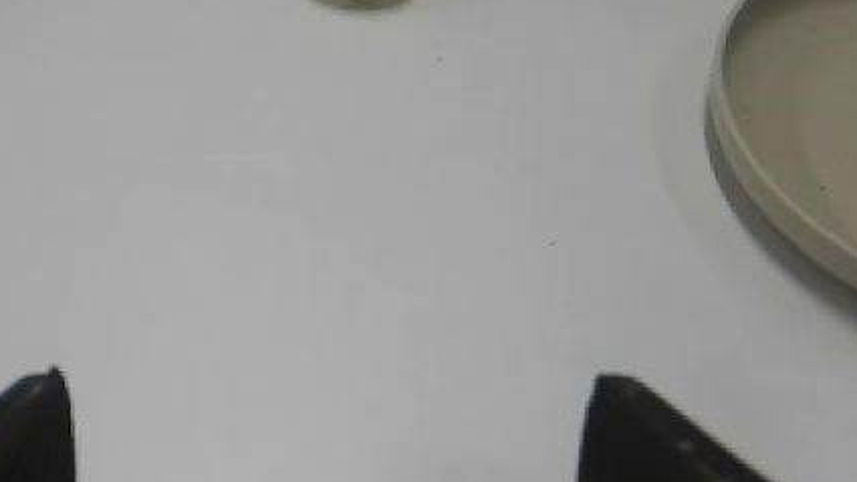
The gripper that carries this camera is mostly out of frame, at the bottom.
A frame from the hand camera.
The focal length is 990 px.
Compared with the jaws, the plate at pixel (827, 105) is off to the right.
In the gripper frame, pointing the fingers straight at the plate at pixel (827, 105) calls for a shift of 21.9 cm right and 4.6 cm down.
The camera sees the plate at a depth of 42.5 cm.
